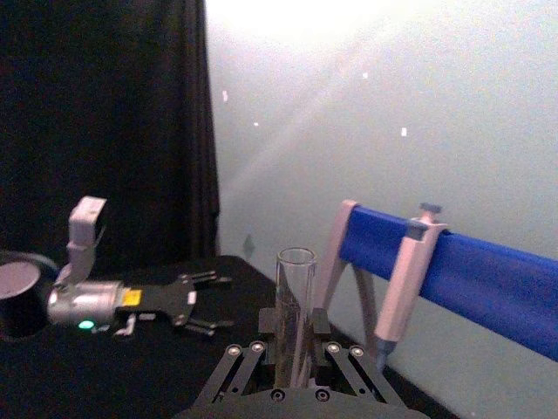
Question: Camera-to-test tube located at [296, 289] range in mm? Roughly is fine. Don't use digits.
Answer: One hundred thirty-eight millimetres

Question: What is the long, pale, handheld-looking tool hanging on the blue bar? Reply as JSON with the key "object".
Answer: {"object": "pipette"}

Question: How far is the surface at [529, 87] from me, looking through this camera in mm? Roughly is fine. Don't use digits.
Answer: Three hundred forty-two millimetres

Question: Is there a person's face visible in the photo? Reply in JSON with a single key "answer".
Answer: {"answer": "no"}

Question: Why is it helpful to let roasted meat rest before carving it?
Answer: Resting helps the meat keep more of its juices when it is cut.

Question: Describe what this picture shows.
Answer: A gripper holds a clear tube upright in front of a blue rack with a pipette hanging on it, while another robot arm with a gripper rests over a dark surface on the left.

